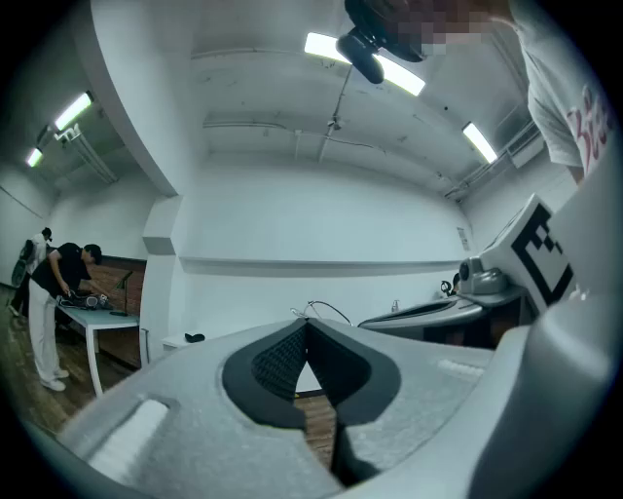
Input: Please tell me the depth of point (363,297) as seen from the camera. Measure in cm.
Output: 167.7
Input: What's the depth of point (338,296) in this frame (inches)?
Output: 63.8
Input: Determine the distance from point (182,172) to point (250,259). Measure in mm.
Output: 1322
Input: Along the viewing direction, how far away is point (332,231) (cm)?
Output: 171.9
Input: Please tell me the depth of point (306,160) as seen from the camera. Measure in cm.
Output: 207.7
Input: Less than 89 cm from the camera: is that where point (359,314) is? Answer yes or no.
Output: no
